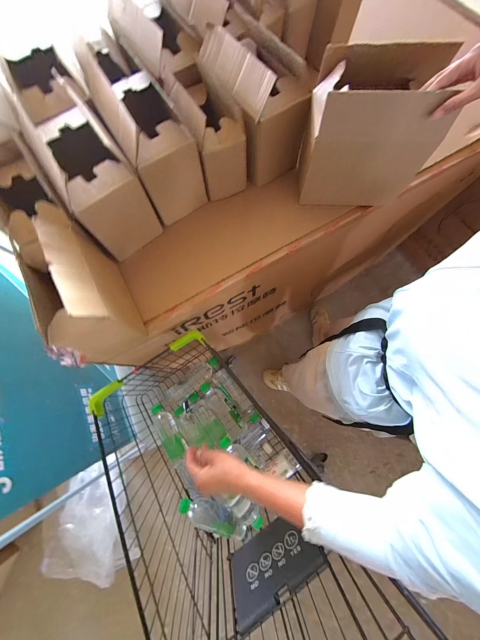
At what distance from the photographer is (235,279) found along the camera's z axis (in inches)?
20.33

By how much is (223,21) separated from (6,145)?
0.54m

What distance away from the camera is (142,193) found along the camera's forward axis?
1.463 ft

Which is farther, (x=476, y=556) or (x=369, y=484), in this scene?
(x=369, y=484)

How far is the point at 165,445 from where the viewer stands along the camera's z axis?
68.8cm

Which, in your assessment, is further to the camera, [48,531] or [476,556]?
[48,531]

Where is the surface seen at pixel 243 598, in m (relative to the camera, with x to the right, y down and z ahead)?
(0.009, 0.614, 0.486)

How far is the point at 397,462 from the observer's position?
3.591ft

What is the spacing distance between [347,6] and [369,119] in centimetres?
50.5

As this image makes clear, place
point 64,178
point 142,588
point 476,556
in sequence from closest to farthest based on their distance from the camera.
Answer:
1. point 476,556
2. point 64,178
3. point 142,588

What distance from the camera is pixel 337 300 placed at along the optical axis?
4.285 feet

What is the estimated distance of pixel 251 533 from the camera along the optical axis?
60.7 cm

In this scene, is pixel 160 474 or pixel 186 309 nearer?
pixel 186 309

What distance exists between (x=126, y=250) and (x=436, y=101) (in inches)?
24.38

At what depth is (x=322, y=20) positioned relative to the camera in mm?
612

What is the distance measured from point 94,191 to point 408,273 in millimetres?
1559

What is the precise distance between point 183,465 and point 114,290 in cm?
57.5

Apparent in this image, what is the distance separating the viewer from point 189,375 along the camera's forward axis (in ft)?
2.45

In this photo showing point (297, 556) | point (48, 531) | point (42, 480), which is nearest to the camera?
point (297, 556)

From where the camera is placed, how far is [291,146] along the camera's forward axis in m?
0.53

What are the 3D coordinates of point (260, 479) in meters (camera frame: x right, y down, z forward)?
(0.032, 0.247, 0.342)

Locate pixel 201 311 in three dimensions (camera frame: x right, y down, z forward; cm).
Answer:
(-9.8, -2.2, 56.4)

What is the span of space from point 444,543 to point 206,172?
25.80 inches
